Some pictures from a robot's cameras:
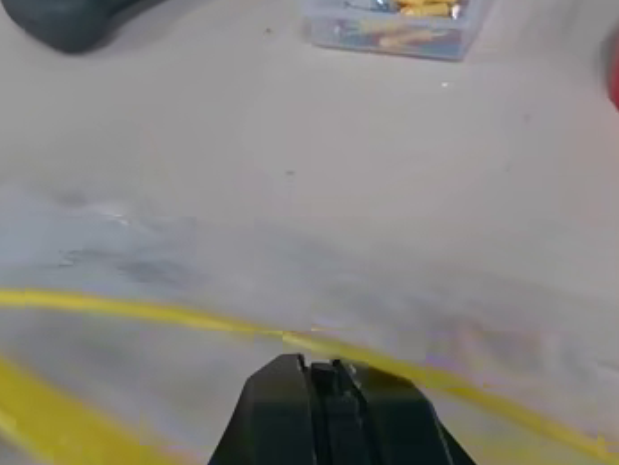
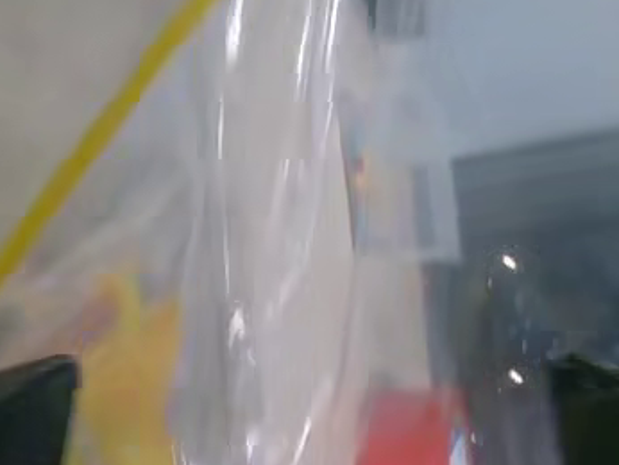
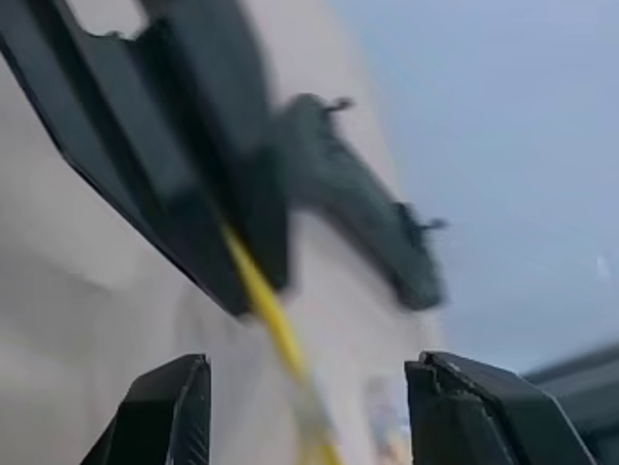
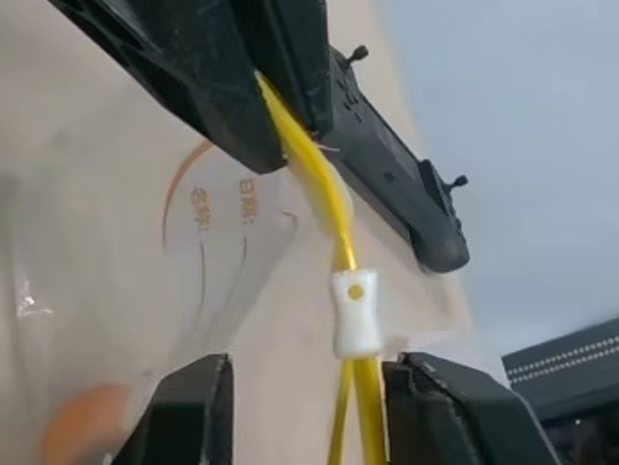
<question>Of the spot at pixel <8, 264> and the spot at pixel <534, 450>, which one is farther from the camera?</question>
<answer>I'd go with the spot at pixel <8, 264>.</answer>
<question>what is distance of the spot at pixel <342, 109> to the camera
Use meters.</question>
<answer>It's about 0.430 meters away.</answer>
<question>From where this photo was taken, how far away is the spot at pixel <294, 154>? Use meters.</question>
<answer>The depth is 0.103 meters.</answer>
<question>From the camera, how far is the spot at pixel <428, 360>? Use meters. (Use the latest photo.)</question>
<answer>Around 0.087 meters.</answer>
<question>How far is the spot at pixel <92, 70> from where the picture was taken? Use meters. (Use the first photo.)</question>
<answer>The camera is 0.420 meters from the spot at pixel <92, 70>.</answer>
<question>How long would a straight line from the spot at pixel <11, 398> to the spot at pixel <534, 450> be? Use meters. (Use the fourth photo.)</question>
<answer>0.160 meters or so.</answer>
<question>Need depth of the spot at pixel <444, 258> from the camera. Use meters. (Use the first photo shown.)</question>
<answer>Estimated at 0.279 meters.</answer>
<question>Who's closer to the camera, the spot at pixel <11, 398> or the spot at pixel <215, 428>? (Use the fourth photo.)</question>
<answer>The spot at pixel <215, 428> is nearer the lens.</answer>
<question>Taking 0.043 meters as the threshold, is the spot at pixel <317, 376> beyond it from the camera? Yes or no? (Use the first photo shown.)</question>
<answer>Yes.</answer>
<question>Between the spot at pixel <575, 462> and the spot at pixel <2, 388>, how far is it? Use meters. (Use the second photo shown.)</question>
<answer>Looks like 0.070 meters.</answer>
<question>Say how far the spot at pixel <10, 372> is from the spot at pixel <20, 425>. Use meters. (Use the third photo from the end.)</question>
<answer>My estimate is 0.014 meters.</answer>
